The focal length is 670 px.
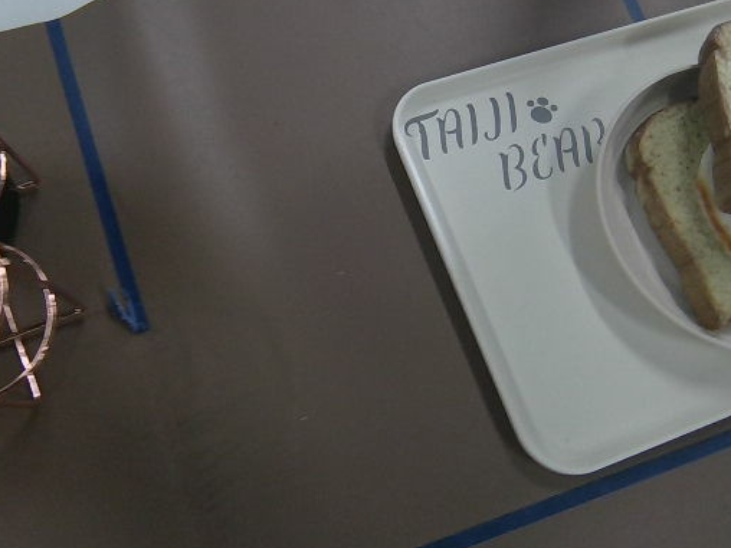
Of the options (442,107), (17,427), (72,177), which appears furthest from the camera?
(442,107)

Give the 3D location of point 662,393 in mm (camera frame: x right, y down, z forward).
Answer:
(186, 75, 423)

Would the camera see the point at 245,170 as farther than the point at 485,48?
No

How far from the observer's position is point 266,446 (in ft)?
1.297

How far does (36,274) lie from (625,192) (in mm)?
380

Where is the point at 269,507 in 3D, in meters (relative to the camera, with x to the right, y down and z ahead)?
(-0.056, 0.135, 0.388)

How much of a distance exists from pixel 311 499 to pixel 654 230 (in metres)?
0.277

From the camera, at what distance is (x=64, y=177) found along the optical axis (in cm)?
42.3

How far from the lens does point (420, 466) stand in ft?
1.316

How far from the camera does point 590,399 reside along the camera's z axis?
1.371 ft

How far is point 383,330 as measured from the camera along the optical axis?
1.374ft

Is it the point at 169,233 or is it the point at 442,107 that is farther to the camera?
the point at 442,107

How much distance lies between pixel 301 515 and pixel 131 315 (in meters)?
0.157

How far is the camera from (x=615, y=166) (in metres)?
0.452

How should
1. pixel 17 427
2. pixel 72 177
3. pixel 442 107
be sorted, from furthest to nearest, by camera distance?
pixel 442 107 → pixel 72 177 → pixel 17 427

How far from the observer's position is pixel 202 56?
45.2 centimetres

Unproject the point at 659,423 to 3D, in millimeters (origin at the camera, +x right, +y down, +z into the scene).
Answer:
(182, 93, 418)

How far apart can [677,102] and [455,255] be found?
0.187 meters

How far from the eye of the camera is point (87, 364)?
1.301 feet

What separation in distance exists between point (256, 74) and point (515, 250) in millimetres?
210

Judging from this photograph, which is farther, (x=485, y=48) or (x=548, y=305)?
(x=485, y=48)

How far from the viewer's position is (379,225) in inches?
17.12

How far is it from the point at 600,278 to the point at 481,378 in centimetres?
10.5
